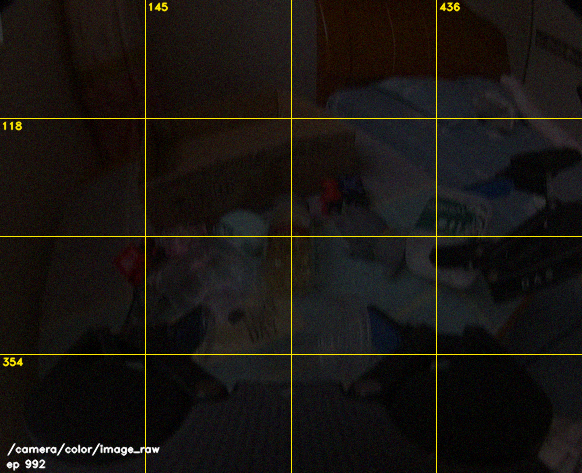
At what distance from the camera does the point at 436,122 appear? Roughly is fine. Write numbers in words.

seven hundred ninety-seven millimetres

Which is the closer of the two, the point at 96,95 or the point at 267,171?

the point at 267,171

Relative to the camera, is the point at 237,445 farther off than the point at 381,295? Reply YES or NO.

NO

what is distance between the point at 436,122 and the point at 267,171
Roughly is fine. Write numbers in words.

eight hundred thirty-seven millimetres

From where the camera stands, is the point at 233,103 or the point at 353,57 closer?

the point at 233,103

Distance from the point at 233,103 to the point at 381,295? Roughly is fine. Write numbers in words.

four hundred four millimetres

